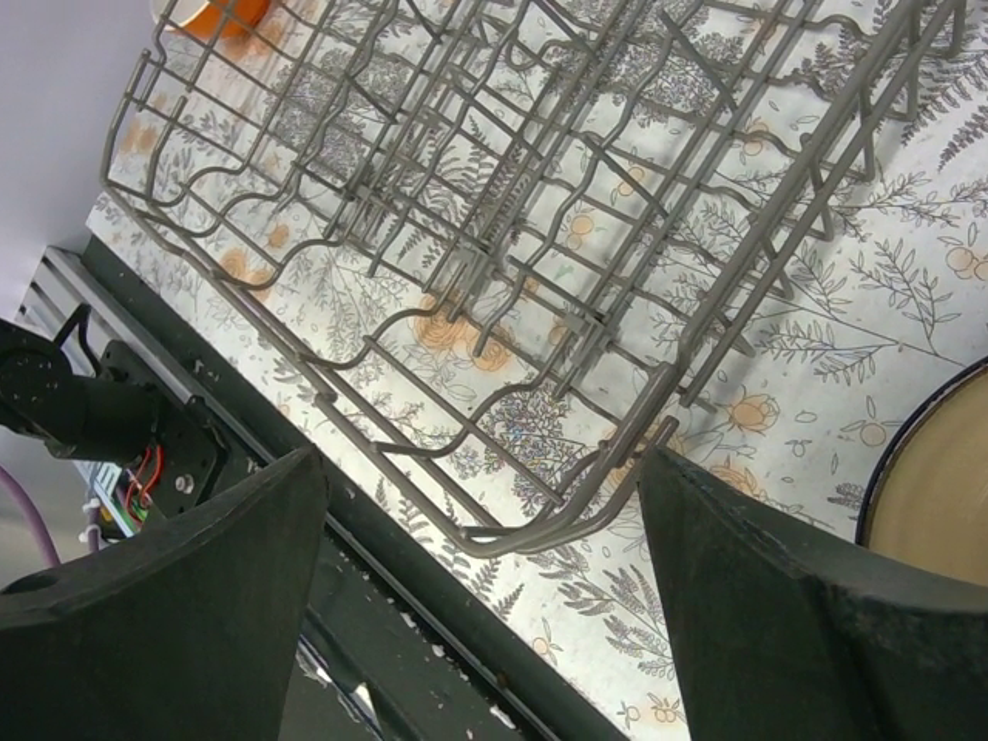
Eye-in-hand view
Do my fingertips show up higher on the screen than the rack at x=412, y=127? no
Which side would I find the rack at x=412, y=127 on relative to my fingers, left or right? left
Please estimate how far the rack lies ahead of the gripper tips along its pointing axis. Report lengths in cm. 32.7 centimeters
